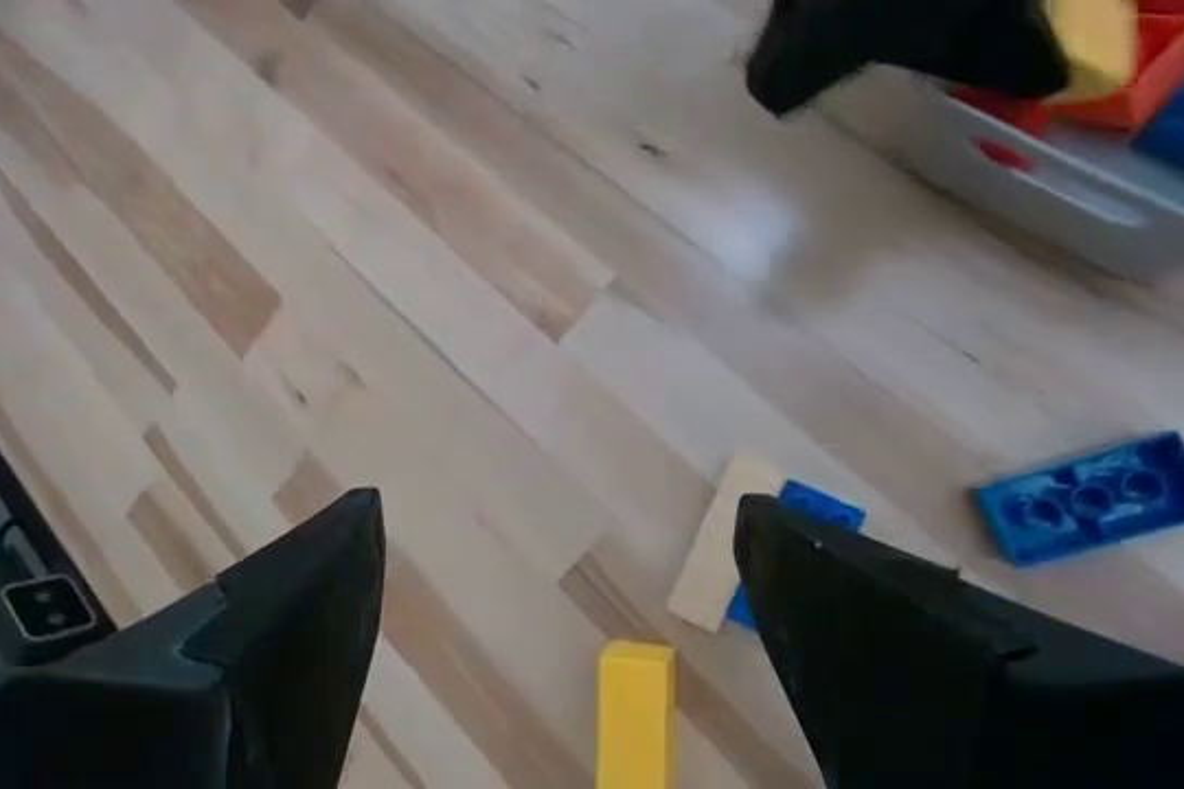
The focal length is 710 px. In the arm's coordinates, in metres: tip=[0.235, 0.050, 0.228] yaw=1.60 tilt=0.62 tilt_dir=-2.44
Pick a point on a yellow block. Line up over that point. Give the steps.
Yellow block: at (632, 682)
Where the gripper would land: (736, 494)
Offset right in the picture ~ -0.042 m
Offset up in the picture ~ -0.080 m
Picture right, in the arm's axes = (cos(yaw), sin(yaw)) = (cos(1.60), sin(1.60)) = (-0.029, 1.000)
Picture up, in the arm's axes = (-sin(yaw), cos(yaw)) = (-1.000, -0.029)
Move = offset right * picture right + offset up * picture up = -0.042 * (-0.029, 1.000) + (-0.080) * (-1.000, -0.029) = (0.081, -0.040) m
New position = tip + move = (0.235, 0.050) + (0.081, -0.040) = (0.316, 0.010) m
Length of the move = sqrt(0.081**2 + (-0.040)**2) = 0.090 m
Already lined up (within 0.02 m)? 0.090 >= 0.02, so no
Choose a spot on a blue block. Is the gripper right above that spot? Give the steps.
Blue block: at (1106, 496)
Where the gripper would land: (736, 494)
Offset right in the picture ~ 0.130 m
Offset up in the picture ~ 0.001 m
Picture right, in the arm's axes = (cos(yaw), sin(yaw)) = (cos(1.60), sin(1.60)) = (-0.029, 1.000)
Picture up, in the arm's axes = (-sin(yaw), cos(yaw)) = (-1.000, -0.029)
Move = offset right * picture right + offset up * picture up = 0.130 * (-0.029, 1.000) + 0.001 * (-1.000, -0.029) = (-0.005, 0.130) m
New position = tip + move = (0.235, 0.050) + (-0.005, 0.130) = (0.230, 0.180) m
Length of the move = sqrt((-0.005)**2 + 0.130**2) = 0.130 m
Lined up (within 0.02 m)? 0.130 >= 0.02, so no
